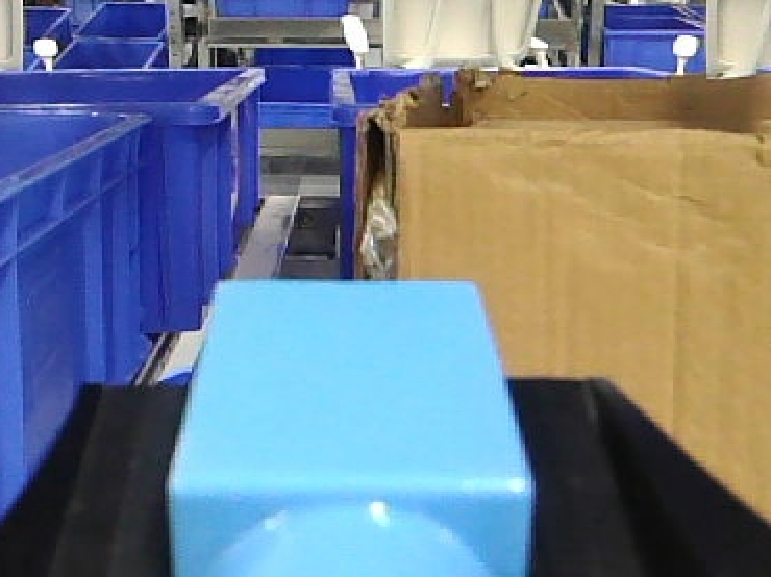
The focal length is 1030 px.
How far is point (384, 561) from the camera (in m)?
0.080
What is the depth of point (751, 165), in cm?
37.8
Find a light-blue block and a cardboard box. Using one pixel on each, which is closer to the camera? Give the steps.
Light-blue block: at (351, 486), depth ≈ 8.4 cm
Cardboard box: at (767, 251), depth ≈ 38.1 cm
Compare the depths: 8.4 < 38.1
Closer to the camera: light-blue block
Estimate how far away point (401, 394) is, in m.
0.095
